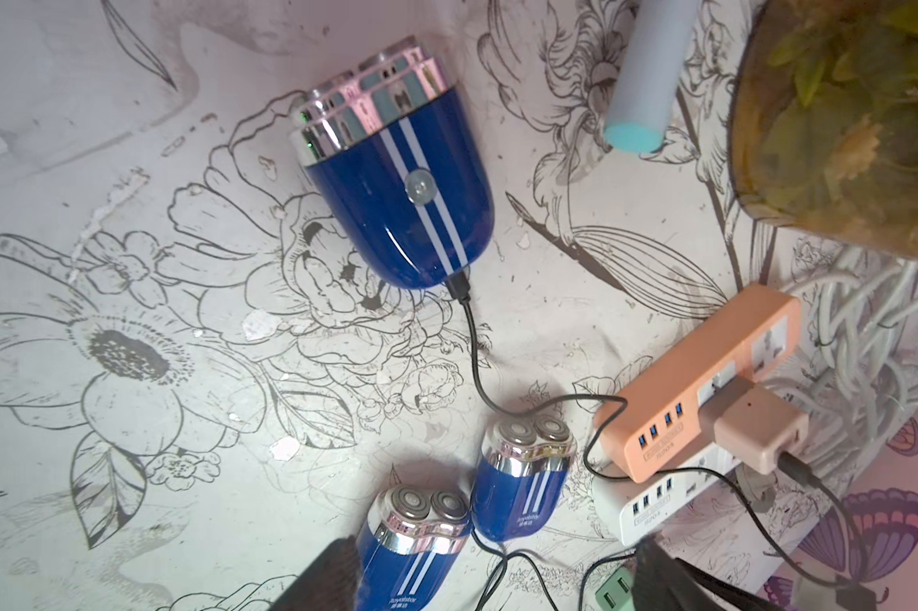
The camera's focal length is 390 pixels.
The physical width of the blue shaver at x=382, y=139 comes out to 0.05 metres.
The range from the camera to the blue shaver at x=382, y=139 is 0.12 metres.
